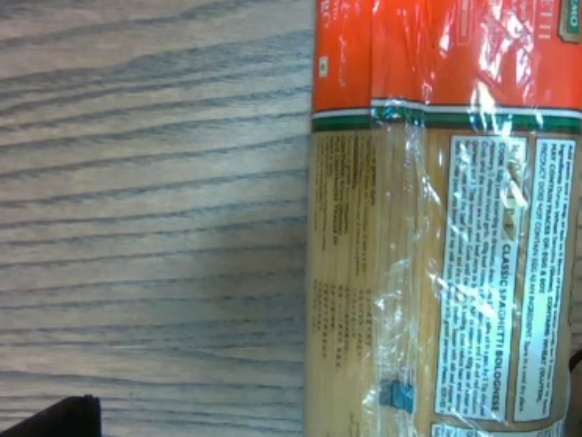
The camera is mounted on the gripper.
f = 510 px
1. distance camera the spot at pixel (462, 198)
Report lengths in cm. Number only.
12.7
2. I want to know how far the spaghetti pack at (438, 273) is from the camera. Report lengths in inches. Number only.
5.1
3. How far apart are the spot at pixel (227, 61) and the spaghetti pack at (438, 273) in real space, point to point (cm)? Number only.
10.0
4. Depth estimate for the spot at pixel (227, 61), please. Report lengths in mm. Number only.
175
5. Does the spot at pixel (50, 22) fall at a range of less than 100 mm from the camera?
no
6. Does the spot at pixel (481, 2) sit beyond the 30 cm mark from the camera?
no
